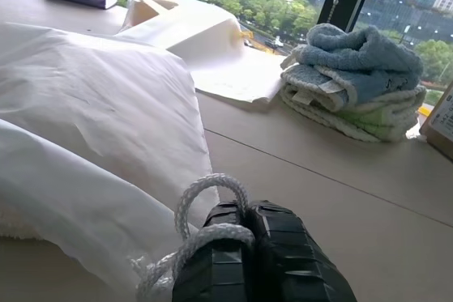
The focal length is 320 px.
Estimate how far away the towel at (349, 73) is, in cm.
31.0
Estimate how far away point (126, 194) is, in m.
0.103
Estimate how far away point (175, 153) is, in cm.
15.8
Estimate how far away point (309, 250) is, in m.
0.069
